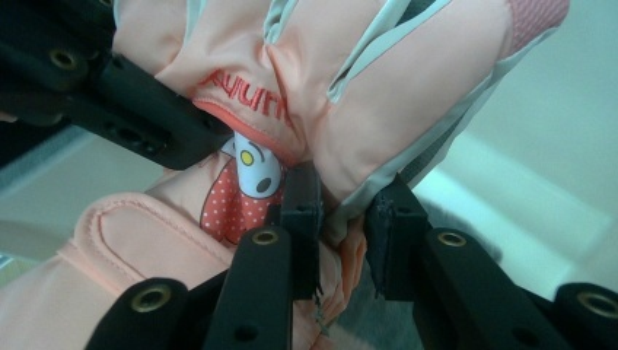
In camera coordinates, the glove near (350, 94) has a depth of 8.2 cm.
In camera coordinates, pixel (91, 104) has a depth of 7.7 cm.
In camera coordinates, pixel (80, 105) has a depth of 7.6 cm.
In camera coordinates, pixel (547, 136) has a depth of 21.6 cm.
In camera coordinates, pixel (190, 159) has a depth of 9.2 cm.
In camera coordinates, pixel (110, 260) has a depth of 8.4 cm.
